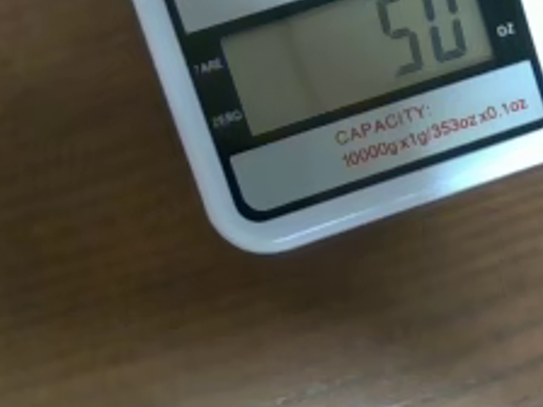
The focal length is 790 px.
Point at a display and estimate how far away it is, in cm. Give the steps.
Position in the image: (401, 35)
Edge pixels: (235, 88), (479, 9)
Size in pixels = sqrt((479 - 235)^2 + (88 - 9)^2) = 256 px
Physical size: about 5.1 cm
Depth = focal length * physical size / size in pixels = 790 * 5.1 / 256 = 15.7 cm
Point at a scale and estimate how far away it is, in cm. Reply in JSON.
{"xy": [437, 6], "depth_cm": 15.5}
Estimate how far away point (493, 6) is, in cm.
15.6
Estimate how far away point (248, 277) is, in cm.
16.7
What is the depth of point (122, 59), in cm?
16.6
